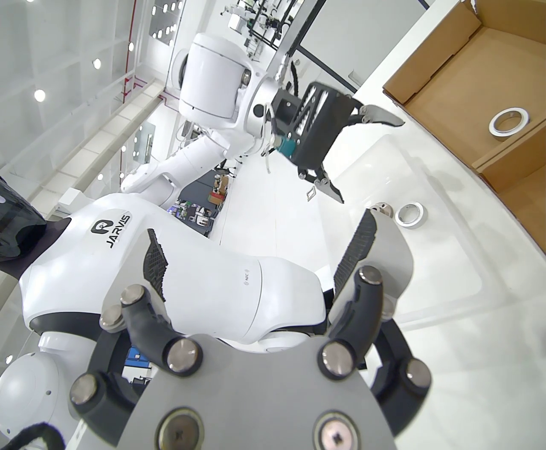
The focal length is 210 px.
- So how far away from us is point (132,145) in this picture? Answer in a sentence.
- Point (132,145) has a depth from the camera of 220.9 in.
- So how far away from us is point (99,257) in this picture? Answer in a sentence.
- Point (99,257) has a depth from the camera of 12.8 in.
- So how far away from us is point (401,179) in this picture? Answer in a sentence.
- Point (401,179) has a depth from the camera of 16.2 in.
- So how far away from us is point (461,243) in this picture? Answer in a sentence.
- Point (461,243) has a depth from the camera of 11.1 in.
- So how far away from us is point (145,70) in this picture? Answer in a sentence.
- Point (145,70) has a depth from the camera of 211.6 in.
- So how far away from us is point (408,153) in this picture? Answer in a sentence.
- Point (408,153) has a depth from the camera of 16.4 in.
